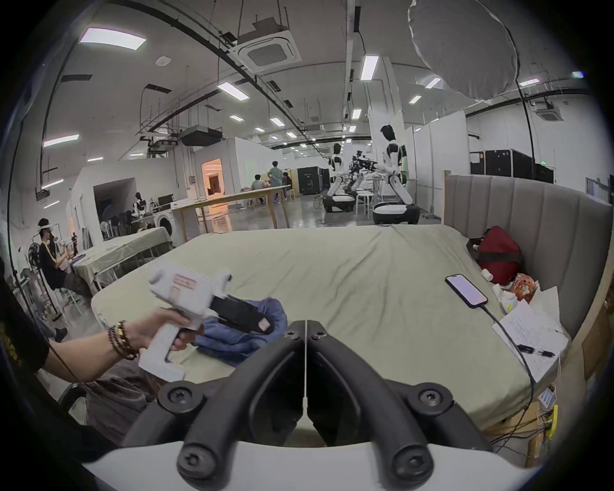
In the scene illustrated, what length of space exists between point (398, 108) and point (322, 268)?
20.941 feet

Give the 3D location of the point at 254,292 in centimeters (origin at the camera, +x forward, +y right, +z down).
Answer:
(55.3, -16.9, 15.2)

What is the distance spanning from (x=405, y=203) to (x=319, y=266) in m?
2.28

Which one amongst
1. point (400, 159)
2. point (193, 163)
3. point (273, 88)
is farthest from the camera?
point (193, 163)

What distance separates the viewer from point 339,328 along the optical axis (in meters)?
0.38

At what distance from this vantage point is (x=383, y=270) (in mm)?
599

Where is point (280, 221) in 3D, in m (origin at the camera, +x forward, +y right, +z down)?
(4.051, -0.607, -0.557)

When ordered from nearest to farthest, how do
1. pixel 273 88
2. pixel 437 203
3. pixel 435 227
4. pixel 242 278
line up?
1. pixel 242 278
2. pixel 435 227
3. pixel 437 203
4. pixel 273 88

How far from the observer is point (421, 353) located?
0.27 m

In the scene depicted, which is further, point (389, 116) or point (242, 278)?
point (389, 116)

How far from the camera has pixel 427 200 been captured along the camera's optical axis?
300.1 cm

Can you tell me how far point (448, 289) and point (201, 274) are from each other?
948mm

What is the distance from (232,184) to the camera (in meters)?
6.82

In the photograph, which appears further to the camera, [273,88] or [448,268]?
[273,88]

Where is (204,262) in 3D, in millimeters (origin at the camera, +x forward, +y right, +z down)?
(850, -539, 89)

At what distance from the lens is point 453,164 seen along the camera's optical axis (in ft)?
6.45

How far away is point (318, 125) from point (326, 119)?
0.58m

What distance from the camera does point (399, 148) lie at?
2.00 metres

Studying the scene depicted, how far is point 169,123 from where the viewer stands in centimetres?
481.8

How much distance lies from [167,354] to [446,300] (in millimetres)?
641

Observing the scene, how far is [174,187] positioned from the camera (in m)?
6.34

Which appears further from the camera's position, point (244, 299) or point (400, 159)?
point (400, 159)

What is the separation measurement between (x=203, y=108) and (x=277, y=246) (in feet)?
29.22
